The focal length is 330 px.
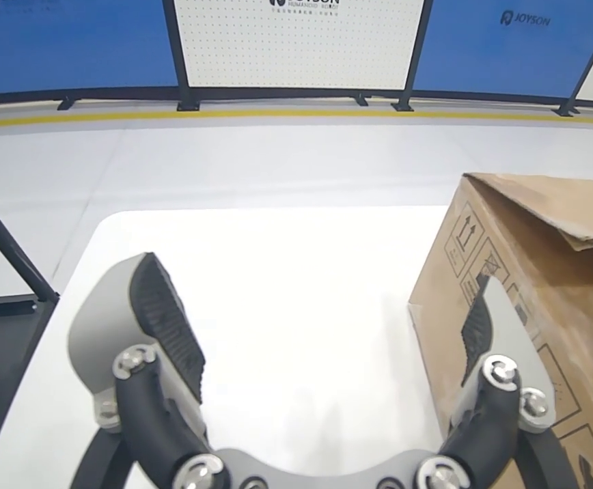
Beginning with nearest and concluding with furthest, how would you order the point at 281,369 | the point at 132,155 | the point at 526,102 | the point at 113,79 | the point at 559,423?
the point at 559,423, the point at 281,369, the point at 132,155, the point at 113,79, the point at 526,102

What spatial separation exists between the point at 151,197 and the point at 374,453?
1.47 meters

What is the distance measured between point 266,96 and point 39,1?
1.26m

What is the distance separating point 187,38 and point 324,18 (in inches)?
31.33

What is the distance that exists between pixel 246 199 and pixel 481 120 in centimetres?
186.1

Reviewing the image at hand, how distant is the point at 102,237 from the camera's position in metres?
0.41

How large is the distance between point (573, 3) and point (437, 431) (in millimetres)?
3003

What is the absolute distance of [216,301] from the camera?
0.34 metres

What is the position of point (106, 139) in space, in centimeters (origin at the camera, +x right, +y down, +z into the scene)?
(-102.3, -56.5, 183.5)

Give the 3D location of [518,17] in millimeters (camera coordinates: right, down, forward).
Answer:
(1451, -1507, 2021)

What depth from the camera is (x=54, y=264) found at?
1183 millimetres

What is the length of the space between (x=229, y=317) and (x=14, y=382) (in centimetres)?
41.3

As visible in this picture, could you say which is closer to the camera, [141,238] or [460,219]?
[460,219]

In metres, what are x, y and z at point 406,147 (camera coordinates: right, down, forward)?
(0.646, -0.571, 1.909)

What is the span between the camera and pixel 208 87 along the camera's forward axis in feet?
6.98

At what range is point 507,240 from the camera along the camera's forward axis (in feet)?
0.59

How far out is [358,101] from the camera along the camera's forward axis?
7.787ft

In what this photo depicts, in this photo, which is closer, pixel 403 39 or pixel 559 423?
pixel 559 423

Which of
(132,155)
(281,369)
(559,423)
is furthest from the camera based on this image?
(132,155)

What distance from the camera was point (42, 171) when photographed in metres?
1.59

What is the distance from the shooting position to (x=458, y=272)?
9.29 inches

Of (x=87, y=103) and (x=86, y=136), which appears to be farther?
(x=87, y=103)

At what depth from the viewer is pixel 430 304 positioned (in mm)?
284
